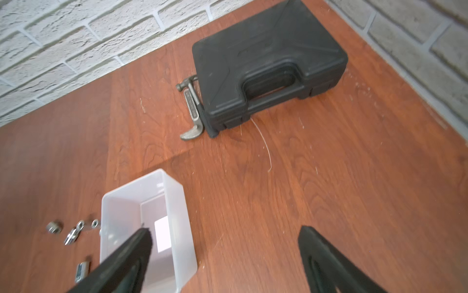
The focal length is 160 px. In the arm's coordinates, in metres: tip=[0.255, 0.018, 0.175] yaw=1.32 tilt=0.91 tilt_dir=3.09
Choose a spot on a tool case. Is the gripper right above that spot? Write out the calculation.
Tool case: at (268, 58)
Spot straight below the gripper: (254, 229)
Offset right in the picture ≈ 0.044 m
Offset up in the picture ≈ 0.244 m
Picture right, in the arm's axes = (cos(yaw), sin(yaw)) = (cos(1.32), sin(1.32)) = (0.248, 0.969)
Picture up, in the arm's axes = (-sin(yaw), cos(yaw)) = (-0.969, 0.248)
Move = offset right × picture right + offset up × picture up = 0.044 × (0.248, 0.969) + 0.244 × (-0.969, 0.248) = (-0.226, 0.103) m
Goal = tip + move = (0.255, 0.018) + (-0.226, 0.103) = (0.029, 0.121) m
Length of the move = √((-0.226)² + 0.103²) = 0.248 m
Lined up (within 0.02 m)? 0.248 ≥ 0.02, so no
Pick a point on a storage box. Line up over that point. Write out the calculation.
Storage box: at (142, 180)
Spot straight below the gripper: (254, 229)
Offset right in the picture ≈ -0.158 m
Offset up in the picture ≈ 0.062 m
Picture right, in the arm's axes = (cos(yaw), sin(yaw)) = (cos(1.32), sin(1.32)) = (0.248, 0.969)
Picture up, in the arm's axes = (-sin(yaw), cos(yaw)) = (-0.969, 0.248)
Move = offset right × picture right + offset up × picture up = -0.158 × (0.248, 0.969) + 0.062 × (-0.969, 0.248) = (-0.099, -0.138) m
Goal = tip + move = (0.255, 0.018) + (-0.099, -0.138) = (0.156, -0.120) m
Length of the move = √((-0.099)² + (-0.138)²) = 0.170 m
Lined up to begin with (within 0.02 m)? 0.170 ≥ 0.02, so no
